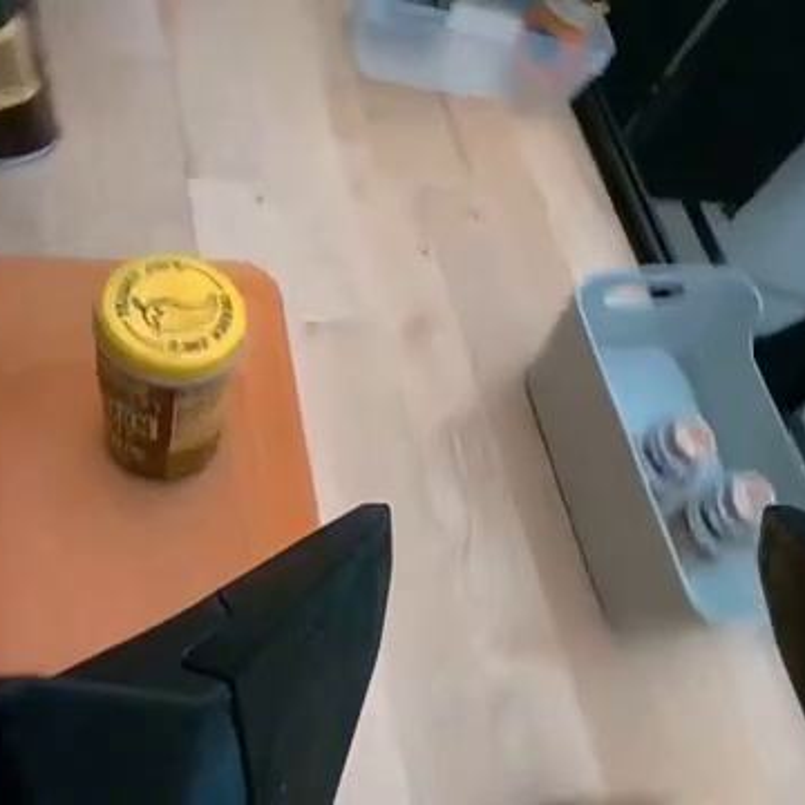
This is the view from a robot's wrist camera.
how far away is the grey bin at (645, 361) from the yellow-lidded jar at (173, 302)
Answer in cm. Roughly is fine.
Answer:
Around 31 cm.
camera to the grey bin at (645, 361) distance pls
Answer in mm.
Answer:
The depth is 486 mm.
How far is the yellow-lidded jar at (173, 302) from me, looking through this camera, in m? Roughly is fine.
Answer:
Depth: 0.25 m.
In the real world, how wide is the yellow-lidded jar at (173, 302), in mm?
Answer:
Looks like 48 mm.
